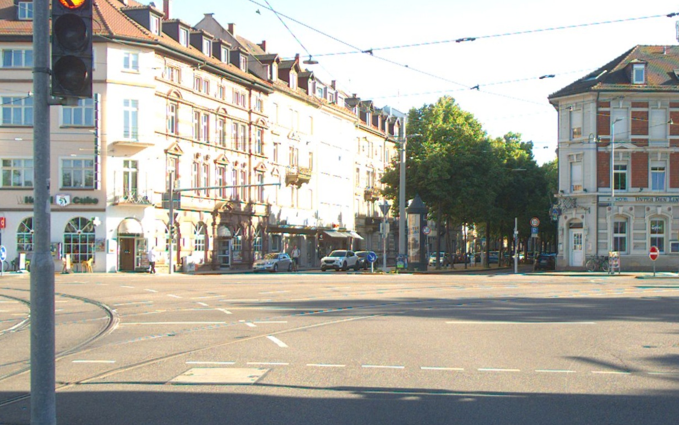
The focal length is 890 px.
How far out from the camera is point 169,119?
6221 centimetres

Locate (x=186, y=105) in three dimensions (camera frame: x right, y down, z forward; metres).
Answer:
(-10.78, -7.20, 64.55)

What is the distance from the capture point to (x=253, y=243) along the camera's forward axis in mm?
74201

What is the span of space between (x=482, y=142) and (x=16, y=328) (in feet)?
184

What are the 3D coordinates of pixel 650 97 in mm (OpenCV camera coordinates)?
(20258, -7126, 56850)

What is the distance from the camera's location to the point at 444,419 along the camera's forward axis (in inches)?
296

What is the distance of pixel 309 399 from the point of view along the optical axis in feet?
27.6

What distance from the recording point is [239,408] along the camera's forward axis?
7918mm

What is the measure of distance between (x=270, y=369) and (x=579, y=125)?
51.1 meters

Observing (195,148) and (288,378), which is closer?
(288,378)

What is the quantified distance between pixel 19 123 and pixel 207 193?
46.6ft

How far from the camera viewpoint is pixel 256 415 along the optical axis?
7738 millimetres

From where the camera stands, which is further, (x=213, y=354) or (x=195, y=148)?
(x=195, y=148)

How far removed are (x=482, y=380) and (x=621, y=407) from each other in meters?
1.81

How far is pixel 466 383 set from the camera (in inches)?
372

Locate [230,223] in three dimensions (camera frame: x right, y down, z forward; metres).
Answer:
(-8.48, 0.83, 70.40)

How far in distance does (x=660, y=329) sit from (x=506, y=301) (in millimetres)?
6930

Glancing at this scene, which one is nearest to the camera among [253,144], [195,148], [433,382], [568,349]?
[433,382]

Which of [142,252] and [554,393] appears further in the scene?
[142,252]

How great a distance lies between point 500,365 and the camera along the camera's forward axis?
35.6 ft

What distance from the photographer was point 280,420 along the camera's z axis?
24.6ft

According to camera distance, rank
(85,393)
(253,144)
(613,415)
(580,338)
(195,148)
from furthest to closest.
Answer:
1. (253,144)
2. (195,148)
3. (580,338)
4. (85,393)
5. (613,415)

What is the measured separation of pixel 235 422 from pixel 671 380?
16.9ft
